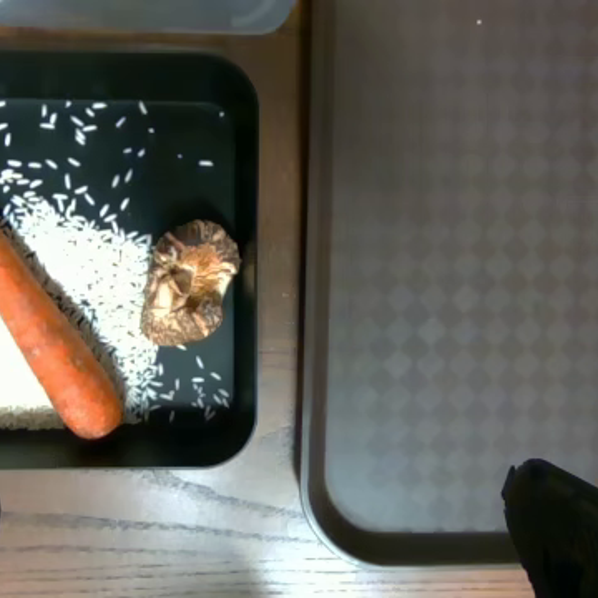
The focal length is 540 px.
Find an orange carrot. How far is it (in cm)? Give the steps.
Location: (58, 356)
Edges: (8, 328), (52, 301)
Size in pixels = √((52 − 8)² + (328 − 301)²) = 52 px
Physical size ≈ 2.4 cm
Distance from the camera = focal length × physical size / size in pixels = 540 × 2.4 / 52 = 24.9 cm
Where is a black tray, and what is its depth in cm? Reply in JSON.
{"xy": [166, 80], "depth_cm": 26.4}
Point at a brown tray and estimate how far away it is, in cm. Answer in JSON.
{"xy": [542, 288], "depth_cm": 28.9}
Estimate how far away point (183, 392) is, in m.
0.28
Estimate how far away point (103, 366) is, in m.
0.28
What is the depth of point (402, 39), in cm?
27.9
